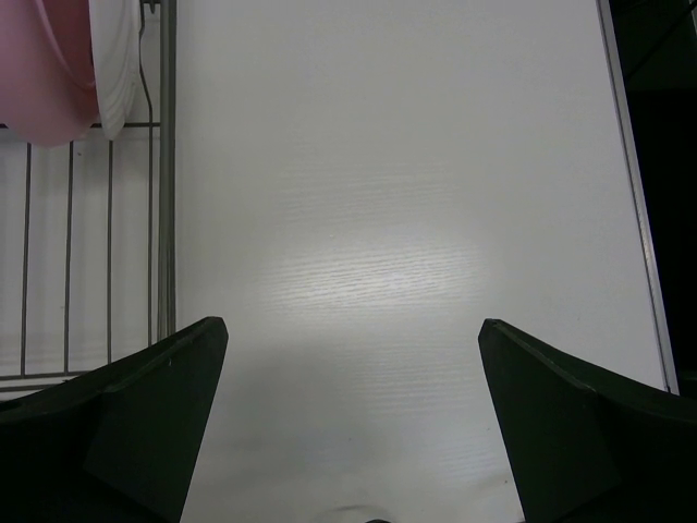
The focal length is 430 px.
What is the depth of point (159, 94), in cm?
36.3
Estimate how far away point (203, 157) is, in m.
0.361
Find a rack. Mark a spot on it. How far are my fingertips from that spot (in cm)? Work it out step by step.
Where the fingertips would meet: at (348, 329), depth: about 14.9 cm
Rack: at (33, 365), depth: about 32.5 cm
Forward = object depth - fingertip depth = 32.5 - 14.9 = 17.6 cm
Right of the fingertips: about -24.6 cm
Down from the fingertips: about 5.4 cm
Distance = sqrt(forward^2 + right^2 + down^2) = sqrt(17.6^2 + (-24.6)^2 + 5.4^2) = 30.7 cm
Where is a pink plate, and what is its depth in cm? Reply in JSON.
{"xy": [47, 71], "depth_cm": 23.0}
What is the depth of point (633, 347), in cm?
38.6
